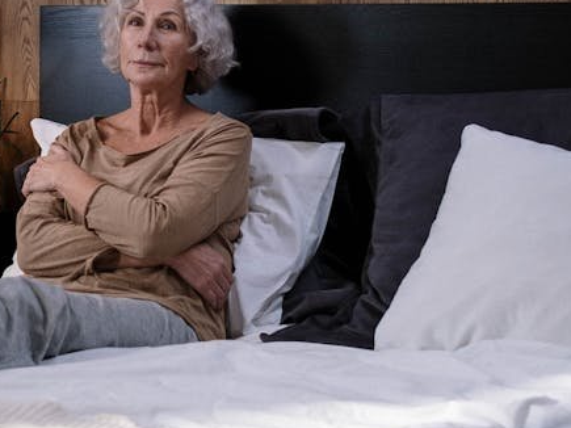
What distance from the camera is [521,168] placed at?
193cm

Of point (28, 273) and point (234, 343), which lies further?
point (28, 273)

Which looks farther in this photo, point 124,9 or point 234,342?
point 124,9

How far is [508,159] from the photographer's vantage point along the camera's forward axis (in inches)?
77.4

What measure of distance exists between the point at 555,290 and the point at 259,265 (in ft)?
2.16

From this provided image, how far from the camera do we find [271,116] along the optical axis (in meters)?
2.44

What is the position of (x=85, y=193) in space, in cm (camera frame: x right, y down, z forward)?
(-39, -4, 211)

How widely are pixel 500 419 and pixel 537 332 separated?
380 mm

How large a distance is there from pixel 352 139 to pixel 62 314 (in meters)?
0.90

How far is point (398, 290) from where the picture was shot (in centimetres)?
199

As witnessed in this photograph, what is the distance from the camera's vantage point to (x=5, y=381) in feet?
5.04

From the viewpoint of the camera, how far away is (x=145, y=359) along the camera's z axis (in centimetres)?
171

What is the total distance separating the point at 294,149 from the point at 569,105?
0.56 meters

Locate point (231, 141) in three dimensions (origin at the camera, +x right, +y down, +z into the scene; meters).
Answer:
(-0.11, -0.15, 2.21)

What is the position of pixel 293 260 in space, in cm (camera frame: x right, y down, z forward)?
(1, 9, 225)

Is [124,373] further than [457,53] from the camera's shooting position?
No

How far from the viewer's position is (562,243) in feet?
5.89

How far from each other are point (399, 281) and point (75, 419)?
0.86m

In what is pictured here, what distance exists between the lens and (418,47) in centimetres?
245

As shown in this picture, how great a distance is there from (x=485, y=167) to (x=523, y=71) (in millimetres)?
481

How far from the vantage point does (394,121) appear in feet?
7.41
